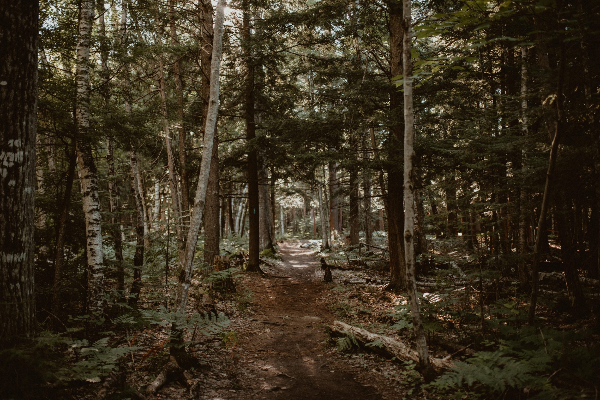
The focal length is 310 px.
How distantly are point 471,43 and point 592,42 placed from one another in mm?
1699

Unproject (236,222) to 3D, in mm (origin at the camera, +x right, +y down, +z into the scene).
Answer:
(-9413, 3322, 45812)

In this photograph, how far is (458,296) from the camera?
6133 mm

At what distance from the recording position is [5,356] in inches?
122

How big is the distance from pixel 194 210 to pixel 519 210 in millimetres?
6026

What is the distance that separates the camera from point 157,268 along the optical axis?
8.21m

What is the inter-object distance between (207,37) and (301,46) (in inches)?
259

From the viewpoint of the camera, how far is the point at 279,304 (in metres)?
10.5

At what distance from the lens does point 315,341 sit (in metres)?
6.95

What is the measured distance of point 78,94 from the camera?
20.0 ft

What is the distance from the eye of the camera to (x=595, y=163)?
4.36 metres

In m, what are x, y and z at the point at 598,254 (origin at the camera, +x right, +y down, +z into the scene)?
(4.28, 0.79, 4.41)

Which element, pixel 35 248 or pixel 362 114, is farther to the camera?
pixel 362 114

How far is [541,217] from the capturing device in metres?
4.39

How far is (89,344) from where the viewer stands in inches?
203

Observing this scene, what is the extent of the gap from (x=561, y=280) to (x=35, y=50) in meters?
11.7

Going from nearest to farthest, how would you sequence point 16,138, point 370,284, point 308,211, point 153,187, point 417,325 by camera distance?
point 16,138 < point 417,325 < point 370,284 < point 153,187 < point 308,211

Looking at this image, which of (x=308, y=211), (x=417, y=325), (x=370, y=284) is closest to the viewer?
(x=417, y=325)

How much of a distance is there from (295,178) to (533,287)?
11.4m

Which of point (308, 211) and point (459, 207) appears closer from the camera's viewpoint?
point (459, 207)

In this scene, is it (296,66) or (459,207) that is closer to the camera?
(459,207)

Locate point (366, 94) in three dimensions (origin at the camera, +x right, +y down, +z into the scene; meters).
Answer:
(2.01, -3.20, 9.34)

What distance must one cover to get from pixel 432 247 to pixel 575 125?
12.8ft
